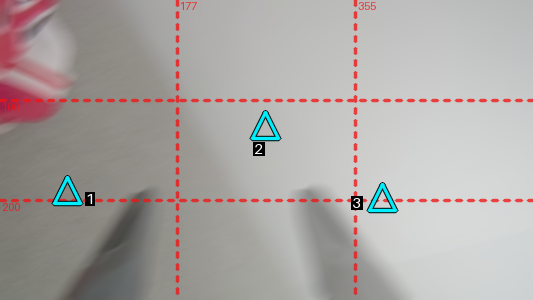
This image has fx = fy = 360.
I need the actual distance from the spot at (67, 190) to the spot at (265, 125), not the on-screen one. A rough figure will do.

Around 0.45 m.

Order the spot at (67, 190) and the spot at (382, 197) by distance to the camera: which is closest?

The spot at (67, 190).

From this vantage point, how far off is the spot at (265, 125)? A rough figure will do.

Around 0.63 m.

